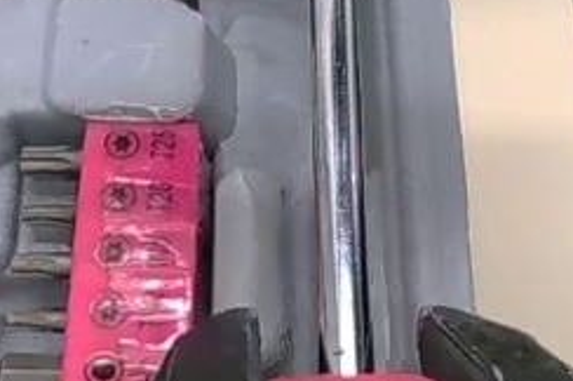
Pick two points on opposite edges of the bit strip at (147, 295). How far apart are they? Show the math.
Actual span ≈ 1.7 cm
Edge pixels: (68, 288), (199, 300)
Apparent span = √((199 - 68)² + (300 - 288)²) = 132 px
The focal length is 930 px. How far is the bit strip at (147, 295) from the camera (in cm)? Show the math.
Distance = focal length · actual span / apparent span = 930 · 1.7 / 132 = 12.0 cm
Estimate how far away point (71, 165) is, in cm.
12.6
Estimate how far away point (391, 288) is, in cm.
11.8
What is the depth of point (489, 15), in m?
0.154
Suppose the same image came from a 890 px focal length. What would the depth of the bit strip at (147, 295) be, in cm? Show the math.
Distance = focal length · actual span / apparent span = 890 · 1.7 / 132 = 11.5 cm
